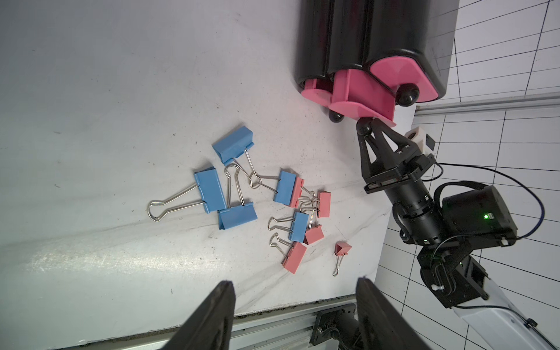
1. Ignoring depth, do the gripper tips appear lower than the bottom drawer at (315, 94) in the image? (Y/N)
Y.
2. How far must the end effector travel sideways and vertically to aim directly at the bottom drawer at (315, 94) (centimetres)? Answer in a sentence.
The end effector points straight at the bottom drawer at (315, 94) after shifting 4.6 cm right and 5.3 cm up.
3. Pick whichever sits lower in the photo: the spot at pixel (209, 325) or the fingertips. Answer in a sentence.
The spot at pixel (209, 325) is lower in the photo.
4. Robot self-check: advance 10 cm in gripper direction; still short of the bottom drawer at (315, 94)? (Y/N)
Y
